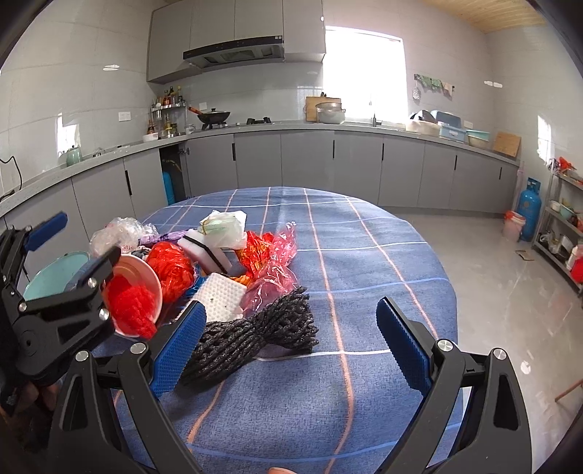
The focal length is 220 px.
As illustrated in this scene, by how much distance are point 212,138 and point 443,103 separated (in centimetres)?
260.9

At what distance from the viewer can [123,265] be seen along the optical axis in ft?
0.52

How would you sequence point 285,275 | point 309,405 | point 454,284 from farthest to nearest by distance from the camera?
1. point 454,284
2. point 285,275
3. point 309,405

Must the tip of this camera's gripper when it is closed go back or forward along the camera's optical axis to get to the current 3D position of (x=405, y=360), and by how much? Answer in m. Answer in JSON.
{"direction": "back", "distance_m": 0.056}

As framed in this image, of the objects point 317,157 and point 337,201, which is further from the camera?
point 317,157

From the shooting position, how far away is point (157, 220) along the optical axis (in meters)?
0.43

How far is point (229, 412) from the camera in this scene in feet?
0.32

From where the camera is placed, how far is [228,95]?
1950 millimetres

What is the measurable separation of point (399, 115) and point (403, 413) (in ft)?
8.74

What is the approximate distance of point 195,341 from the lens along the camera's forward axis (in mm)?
92

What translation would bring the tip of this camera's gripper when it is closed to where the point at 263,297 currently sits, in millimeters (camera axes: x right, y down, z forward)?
(-24, 18, 75)

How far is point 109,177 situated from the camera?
2.789 ft

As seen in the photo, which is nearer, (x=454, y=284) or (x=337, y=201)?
(x=337, y=201)

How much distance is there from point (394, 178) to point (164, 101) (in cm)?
241.8

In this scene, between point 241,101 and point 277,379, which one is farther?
point 241,101

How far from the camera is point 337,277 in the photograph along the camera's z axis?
0.852 feet

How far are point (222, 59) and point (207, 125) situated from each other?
76.9 cm

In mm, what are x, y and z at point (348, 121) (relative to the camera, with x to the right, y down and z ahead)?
(635, -1228, 2072)

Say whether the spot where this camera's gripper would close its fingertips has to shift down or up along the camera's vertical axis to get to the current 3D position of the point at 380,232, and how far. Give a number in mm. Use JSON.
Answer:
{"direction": "up", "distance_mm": 47}

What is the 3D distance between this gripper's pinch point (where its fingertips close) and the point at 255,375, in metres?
0.07

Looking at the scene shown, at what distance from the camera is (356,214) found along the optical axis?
416mm

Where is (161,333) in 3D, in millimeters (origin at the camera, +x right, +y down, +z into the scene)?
(-52, 39, 77)

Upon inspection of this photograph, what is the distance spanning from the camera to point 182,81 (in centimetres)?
183.4

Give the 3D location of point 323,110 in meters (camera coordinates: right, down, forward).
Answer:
(0.297, -1.076, 1.651)

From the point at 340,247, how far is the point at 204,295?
0.674 feet

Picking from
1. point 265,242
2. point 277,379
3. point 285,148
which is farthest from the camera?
point 285,148

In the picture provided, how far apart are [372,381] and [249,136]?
6.036 ft
